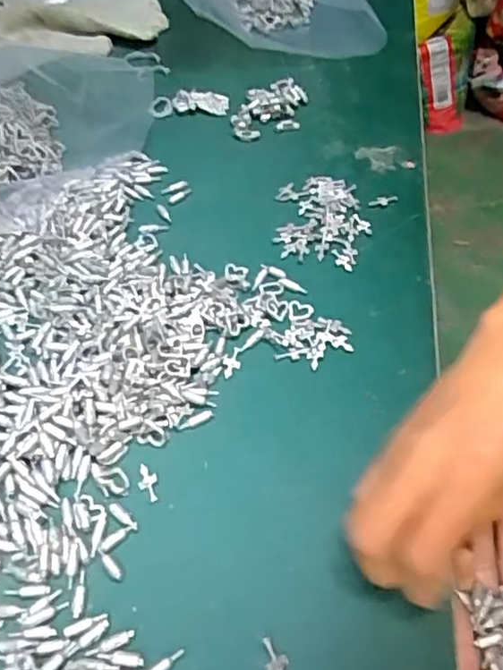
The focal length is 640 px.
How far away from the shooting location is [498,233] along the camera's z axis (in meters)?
1.507

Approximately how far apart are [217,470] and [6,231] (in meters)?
0.225

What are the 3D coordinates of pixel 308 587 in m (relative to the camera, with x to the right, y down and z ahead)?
(0.027, 0.115, 0.295)

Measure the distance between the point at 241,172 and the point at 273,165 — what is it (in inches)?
0.99

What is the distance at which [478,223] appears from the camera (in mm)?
1533

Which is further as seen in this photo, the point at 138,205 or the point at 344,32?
the point at 344,32

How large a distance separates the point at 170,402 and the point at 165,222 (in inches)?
6.03

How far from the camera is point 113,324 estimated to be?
38.7 centimetres

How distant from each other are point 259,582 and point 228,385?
108mm

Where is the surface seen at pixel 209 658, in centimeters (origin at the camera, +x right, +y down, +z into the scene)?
(-1.7, 13.7, 28.0)

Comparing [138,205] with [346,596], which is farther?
[138,205]

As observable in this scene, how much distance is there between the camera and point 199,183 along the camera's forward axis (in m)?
0.474

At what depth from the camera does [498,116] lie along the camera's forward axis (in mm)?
1785

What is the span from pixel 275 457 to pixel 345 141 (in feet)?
0.910

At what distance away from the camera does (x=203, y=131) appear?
51.9 cm

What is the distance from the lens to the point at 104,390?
0.351m

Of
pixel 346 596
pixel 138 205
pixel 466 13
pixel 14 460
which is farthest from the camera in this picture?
pixel 466 13

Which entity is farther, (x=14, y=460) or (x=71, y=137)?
(x=71, y=137)

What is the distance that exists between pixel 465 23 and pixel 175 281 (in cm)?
157.0

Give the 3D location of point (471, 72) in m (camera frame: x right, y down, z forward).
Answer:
(0.599, -0.718, 1.666)

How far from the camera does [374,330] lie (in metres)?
0.379

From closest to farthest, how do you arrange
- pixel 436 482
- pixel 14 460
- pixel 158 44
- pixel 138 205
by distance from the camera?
pixel 436 482 < pixel 14 460 < pixel 138 205 < pixel 158 44

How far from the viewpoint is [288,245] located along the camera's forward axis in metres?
0.426
